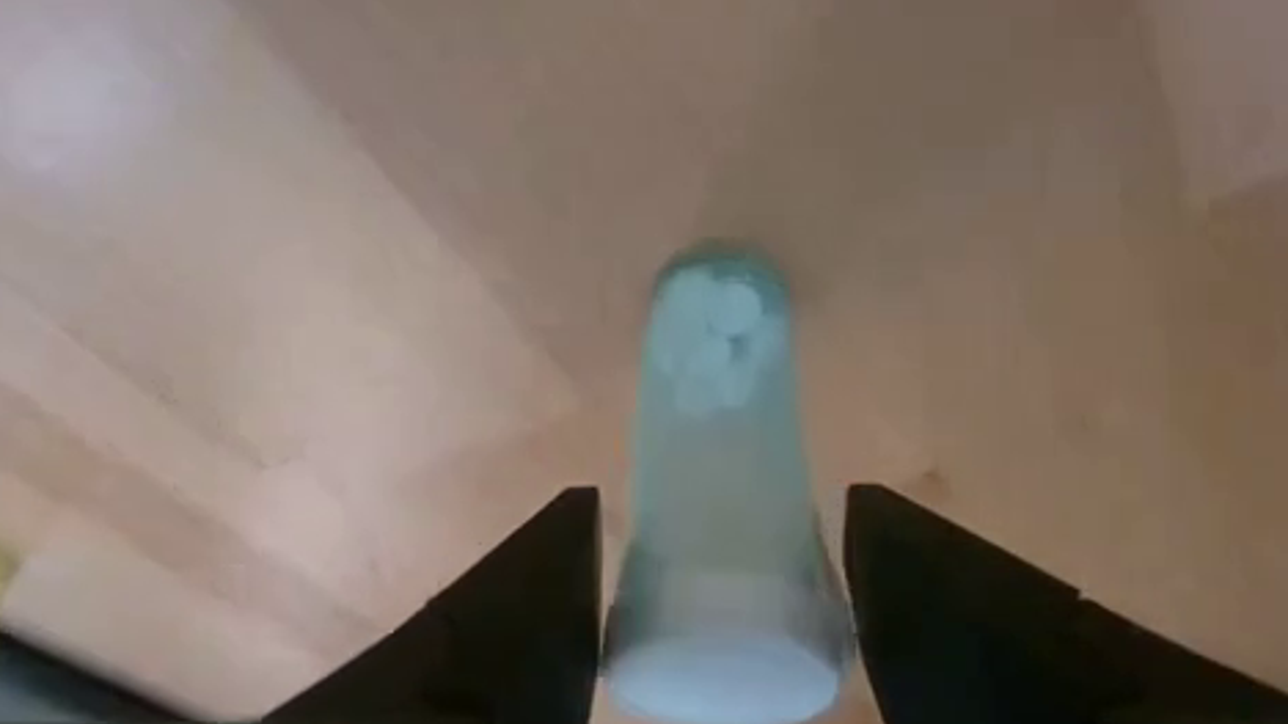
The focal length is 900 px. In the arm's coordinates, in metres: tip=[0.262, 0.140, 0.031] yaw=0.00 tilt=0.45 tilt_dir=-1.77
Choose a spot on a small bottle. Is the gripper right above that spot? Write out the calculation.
Small bottle: at (727, 645)
Spot straight below the gripper: (744, 531)
Gap right in the picture ≈ -0.001 m
Gap up in the picture ≈ 0.005 m (measured parallel to the ground, though from here the point appears below the landing spot)
Picture right, in the arm's axes = (cos(yaw), sin(yaw)) = (cos(0.00), sin(0.00)) = (1.000, 0.000)
Picture up, in the arm's axes = (-sin(yaw), cos(yaw)) = (0.000, 1.000)
Move = gap right · picture right + gap up · picture up = -0.001 · (1.000, 0.000) + 0.005 · (0.000, 1.000) = (-0.001, 0.005) m
New position = tip + move = (0.262, 0.140) + (-0.001, 0.005) = (0.261, 0.145) m
Length of the move = √((-0.001)² + 0.005²) = 0.005 m
Lined up (within 0.02 m)? 0.005 < 0.02, so yes
